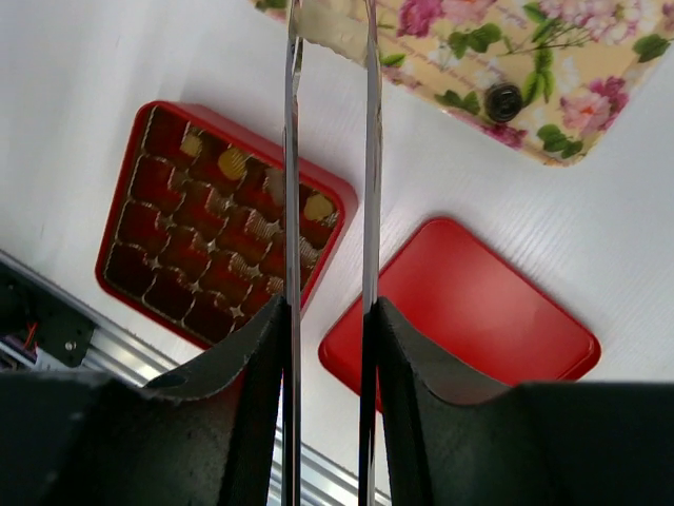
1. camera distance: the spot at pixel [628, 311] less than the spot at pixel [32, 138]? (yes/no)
yes
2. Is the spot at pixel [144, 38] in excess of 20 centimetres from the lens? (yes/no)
yes
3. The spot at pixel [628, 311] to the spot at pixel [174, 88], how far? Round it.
43 centimetres
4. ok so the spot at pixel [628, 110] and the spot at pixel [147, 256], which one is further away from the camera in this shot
the spot at pixel [147, 256]
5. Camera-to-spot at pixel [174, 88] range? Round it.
36 centimetres
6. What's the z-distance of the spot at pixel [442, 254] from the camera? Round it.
35 centimetres
